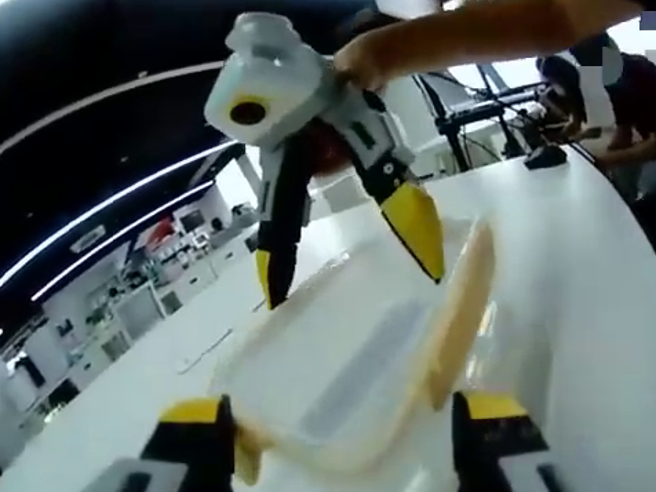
<question>depth from camera for the surface at (268, 130)
No need to be exact.</question>
<answer>about 19 cm</answer>
<question>Find the distance between the surface at (415, 394) and the surface at (306, 259). No need to be exact.</question>
<answer>about 58 cm</answer>
<question>Estimate how far from the lens the surface at (415, 394) is. No need to be exact.</question>
<answer>about 9 cm</answer>
<question>I need to know which is nearer the camera, the surface at (510, 230) or the surface at (306, 259).</question>
<answer>the surface at (510, 230)</answer>
<question>The surface at (514, 142) is how far from the camera? No need to be exact.</question>
<answer>about 162 cm</answer>
